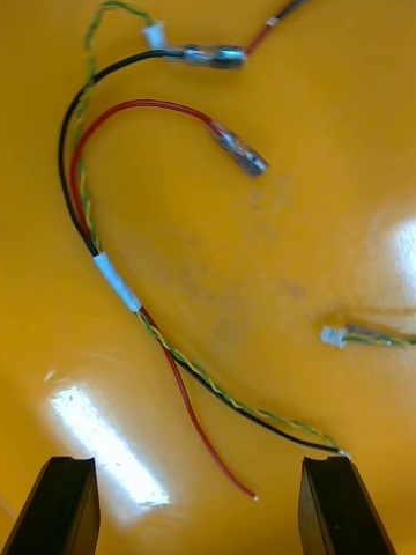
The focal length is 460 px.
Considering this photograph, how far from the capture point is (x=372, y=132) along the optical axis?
5.46 inches

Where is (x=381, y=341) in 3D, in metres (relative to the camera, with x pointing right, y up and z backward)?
(0.063, -0.023, -0.168)

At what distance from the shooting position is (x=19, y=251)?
15.7 cm

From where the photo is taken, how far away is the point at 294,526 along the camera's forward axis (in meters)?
0.209

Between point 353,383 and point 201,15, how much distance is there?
0.138m

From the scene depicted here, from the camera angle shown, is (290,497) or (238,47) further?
(290,497)

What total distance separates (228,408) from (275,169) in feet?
0.312

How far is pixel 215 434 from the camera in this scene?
18.8 centimetres

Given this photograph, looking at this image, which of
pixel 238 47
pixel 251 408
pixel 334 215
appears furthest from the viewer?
pixel 251 408

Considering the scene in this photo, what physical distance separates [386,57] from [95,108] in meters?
0.088

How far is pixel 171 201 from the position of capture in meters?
0.149

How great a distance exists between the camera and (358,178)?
5.70 inches

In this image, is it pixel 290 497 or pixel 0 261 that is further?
pixel 290 497

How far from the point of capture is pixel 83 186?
0.147 metres

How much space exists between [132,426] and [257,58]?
14.4 cm

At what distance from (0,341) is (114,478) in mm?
77

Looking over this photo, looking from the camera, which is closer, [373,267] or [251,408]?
[373,267]

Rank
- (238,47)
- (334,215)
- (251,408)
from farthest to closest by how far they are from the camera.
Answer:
1. (251,408)
2. (334,215)
3. (238,47)

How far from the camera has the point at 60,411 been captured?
0.606 ft

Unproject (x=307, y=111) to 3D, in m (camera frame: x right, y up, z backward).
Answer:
(0.030, 0.051, -0.137)

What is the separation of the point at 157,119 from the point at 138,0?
1.32 inches

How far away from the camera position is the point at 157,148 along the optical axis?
142 mm

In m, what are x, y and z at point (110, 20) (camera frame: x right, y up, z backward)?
(-0.028, 0.075, -0.127)
